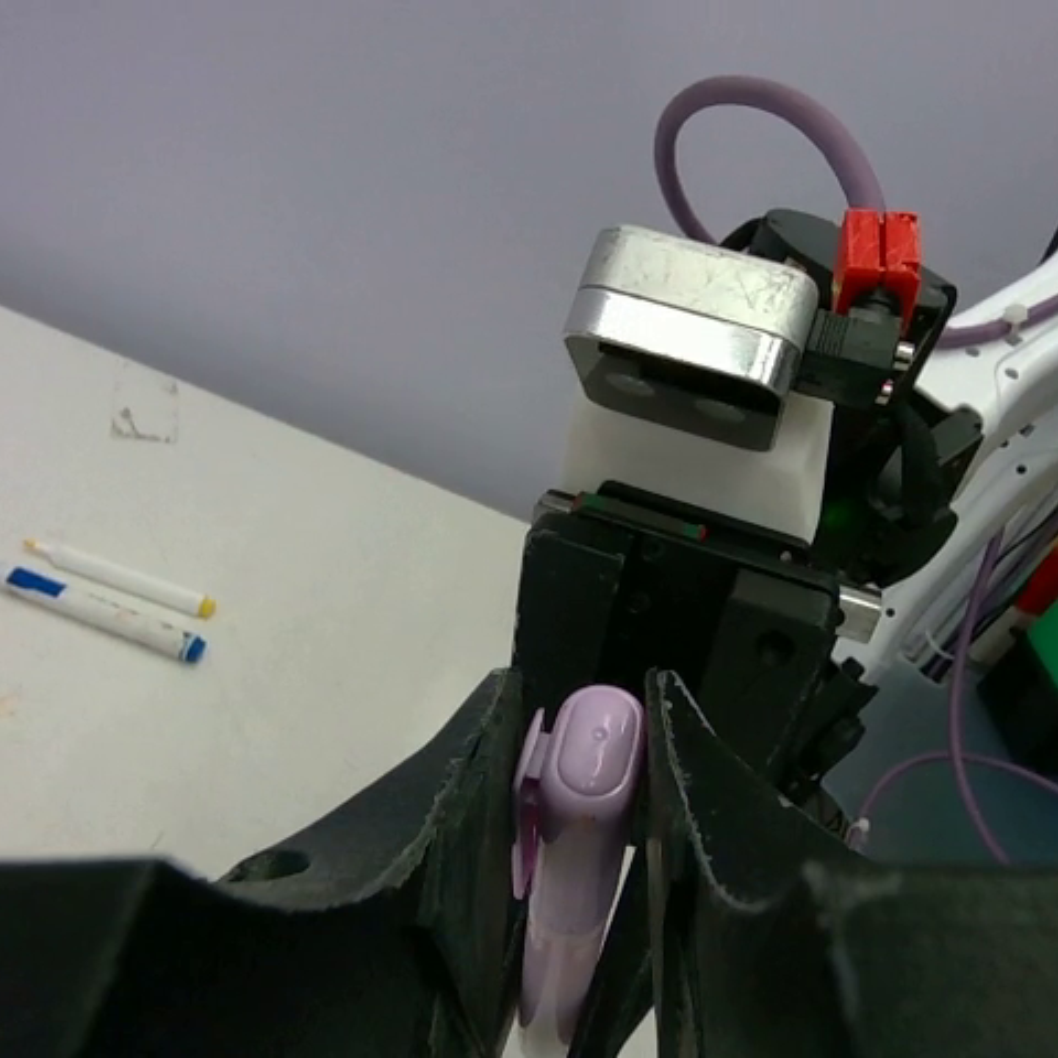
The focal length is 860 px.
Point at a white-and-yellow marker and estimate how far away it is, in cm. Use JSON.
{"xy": [120, 578], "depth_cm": 51.0}
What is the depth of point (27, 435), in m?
0.58
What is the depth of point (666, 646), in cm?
19.3
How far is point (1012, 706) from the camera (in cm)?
84.7
